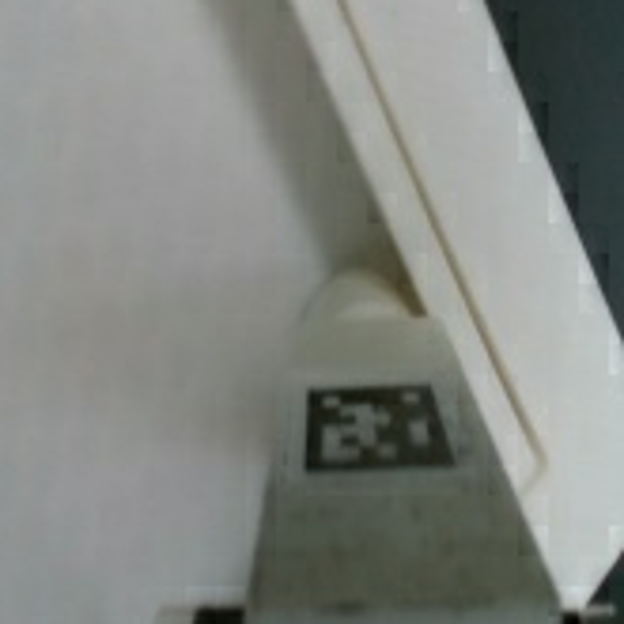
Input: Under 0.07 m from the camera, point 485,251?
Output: No.
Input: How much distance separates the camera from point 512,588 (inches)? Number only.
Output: 2.3
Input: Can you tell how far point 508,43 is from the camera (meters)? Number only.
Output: 0.139
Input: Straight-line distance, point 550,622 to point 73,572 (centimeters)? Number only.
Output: 12.4
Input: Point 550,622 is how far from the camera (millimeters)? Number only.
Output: 57
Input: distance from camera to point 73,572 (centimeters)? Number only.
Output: 14.9
